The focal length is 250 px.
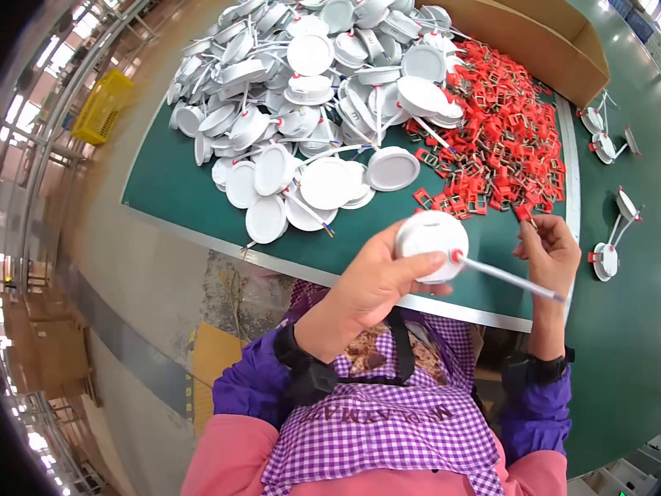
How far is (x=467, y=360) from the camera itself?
379mm

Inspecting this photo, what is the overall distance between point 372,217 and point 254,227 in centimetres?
17.1

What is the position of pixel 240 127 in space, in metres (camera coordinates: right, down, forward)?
(-0.136, -0.176, 0.329)

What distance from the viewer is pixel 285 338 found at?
0.847ft

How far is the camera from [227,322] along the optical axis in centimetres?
120.5

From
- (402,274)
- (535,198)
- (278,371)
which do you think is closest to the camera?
(402,274)

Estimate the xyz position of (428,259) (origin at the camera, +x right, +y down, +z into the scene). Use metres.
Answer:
(0.083, 0.010, 0.205)

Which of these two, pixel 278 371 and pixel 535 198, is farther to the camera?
pixel 535 198

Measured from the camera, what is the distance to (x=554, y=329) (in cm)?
19.1

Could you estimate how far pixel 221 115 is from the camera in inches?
14.09

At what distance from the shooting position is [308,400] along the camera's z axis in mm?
261

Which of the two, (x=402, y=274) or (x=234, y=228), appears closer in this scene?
(x=402, y=274)

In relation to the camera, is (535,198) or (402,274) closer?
(402,274)

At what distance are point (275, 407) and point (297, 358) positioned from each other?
87mm

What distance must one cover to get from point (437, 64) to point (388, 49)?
0.328ft

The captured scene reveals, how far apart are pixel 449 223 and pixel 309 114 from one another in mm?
241

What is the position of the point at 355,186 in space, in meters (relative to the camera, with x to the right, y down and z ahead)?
(0.033, -0.083, 0.337)

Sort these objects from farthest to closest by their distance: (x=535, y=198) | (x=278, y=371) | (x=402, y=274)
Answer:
(x=535, y=198) → (x=278, y=371) → (x=402, y=274)

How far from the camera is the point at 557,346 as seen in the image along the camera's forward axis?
0.628 ft

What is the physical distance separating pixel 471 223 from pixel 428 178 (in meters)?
0.09

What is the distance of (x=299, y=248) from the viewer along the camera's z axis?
1.187ft

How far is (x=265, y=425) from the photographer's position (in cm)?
20.8

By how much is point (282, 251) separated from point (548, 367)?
0.40m
